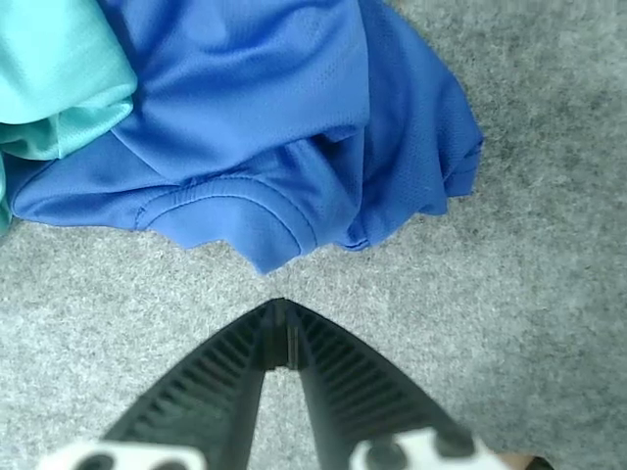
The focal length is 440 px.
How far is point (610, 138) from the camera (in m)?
0.176
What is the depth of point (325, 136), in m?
0.153
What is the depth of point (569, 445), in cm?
19.9
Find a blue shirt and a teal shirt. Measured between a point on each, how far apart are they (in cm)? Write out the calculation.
Blue shirt: pixel (274, 127), depth ≈ 14.9 cm
Teal shirt: pixel (49, 78), depth ≈ 14.1 cm
Gap in the image plane ≈ 7.2 cm
Depth gap = 14.9 - 14.1 = 0.8 cm
Total distance = √(gap in the image plane² + depth gap²) = √(7.2² + 0.8²) = 7.2 cm
